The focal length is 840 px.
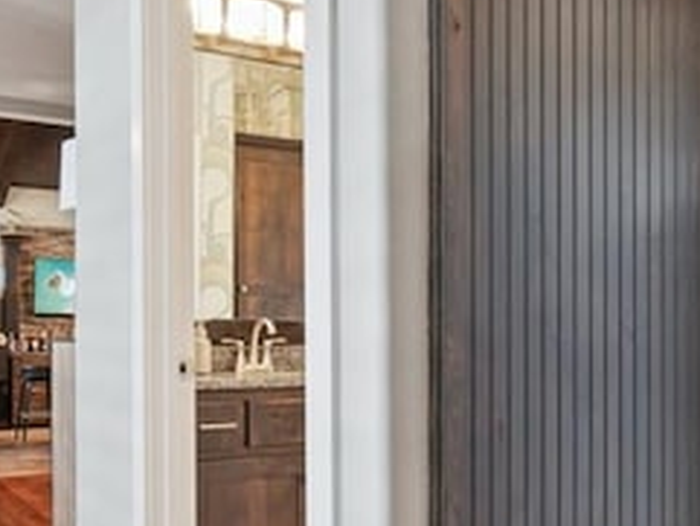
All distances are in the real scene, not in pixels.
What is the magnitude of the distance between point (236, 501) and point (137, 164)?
1.00 m

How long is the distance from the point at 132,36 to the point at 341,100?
1.11 m

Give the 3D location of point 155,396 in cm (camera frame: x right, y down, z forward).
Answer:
(-52, 36, 215)

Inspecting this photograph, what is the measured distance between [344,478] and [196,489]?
1050mm

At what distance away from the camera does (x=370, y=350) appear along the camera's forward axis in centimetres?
131

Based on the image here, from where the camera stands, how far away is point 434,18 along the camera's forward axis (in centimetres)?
141

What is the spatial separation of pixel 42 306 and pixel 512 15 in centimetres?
1004

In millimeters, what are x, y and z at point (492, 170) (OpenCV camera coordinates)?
(234, -151, 1470)

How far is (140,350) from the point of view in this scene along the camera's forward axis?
7.13 feet

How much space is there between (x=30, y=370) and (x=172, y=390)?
7.95 metres

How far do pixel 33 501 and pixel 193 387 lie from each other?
343cm

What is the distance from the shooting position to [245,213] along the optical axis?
10.3 feet

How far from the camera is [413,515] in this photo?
4.31 feet

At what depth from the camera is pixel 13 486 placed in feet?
18.1

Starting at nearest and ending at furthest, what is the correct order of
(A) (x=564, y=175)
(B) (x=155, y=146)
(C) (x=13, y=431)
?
1. (A) (x=564, y=175)
2. (B) (x=155, y=146)
3. (C) (x=13, y=431)

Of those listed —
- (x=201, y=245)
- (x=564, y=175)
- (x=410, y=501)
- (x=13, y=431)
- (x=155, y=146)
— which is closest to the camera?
(x=410, y=501)

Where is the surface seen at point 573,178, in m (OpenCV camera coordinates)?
(0.40, -0.14, 1.58)

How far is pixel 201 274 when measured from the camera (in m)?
3.04

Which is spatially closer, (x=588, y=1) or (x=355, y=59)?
(x=355, y=59)

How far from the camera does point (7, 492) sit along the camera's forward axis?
5.28m

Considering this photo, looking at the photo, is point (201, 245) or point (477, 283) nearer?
point (477, 283)

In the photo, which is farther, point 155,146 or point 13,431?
point 13,431

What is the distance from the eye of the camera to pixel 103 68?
2.52 metres
